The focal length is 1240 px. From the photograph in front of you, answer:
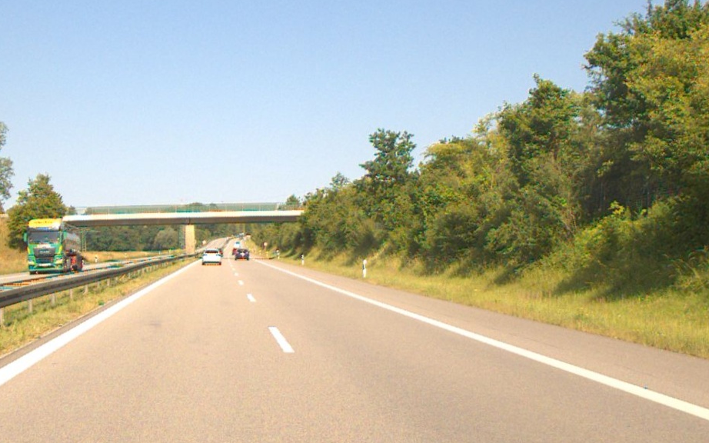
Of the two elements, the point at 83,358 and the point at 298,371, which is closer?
the point at 298,371

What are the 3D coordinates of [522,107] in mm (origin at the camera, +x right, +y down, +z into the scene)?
(6594, -4281, 49696)

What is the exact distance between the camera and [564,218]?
44934 mm

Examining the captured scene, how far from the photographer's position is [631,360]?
17.9 meters

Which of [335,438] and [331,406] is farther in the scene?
[331,406]

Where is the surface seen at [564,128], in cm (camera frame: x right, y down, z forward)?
(825, -349, 4963)

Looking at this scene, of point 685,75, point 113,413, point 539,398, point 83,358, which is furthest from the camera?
point 685,75

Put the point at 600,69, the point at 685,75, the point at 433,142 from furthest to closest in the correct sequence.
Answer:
the point at 433,142 → the point at 600,69 → the point at 685,75

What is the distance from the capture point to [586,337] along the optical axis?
74.4ft

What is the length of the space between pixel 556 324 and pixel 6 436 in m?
18.2

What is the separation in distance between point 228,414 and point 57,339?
9.33 m

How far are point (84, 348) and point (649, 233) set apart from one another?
2042cm

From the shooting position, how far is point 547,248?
45.8m

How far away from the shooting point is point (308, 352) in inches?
724

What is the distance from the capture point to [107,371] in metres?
15.0

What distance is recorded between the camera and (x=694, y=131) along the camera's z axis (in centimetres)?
2930

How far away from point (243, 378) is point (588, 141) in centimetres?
4022

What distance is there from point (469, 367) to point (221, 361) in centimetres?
332

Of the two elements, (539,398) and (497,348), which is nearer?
(539,398)

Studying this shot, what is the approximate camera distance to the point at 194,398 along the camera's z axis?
12.7 metres

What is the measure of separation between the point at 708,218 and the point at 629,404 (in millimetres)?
19490

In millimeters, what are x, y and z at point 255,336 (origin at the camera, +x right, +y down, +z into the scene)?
(-1736, 1921, 21659)

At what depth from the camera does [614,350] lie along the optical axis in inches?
770
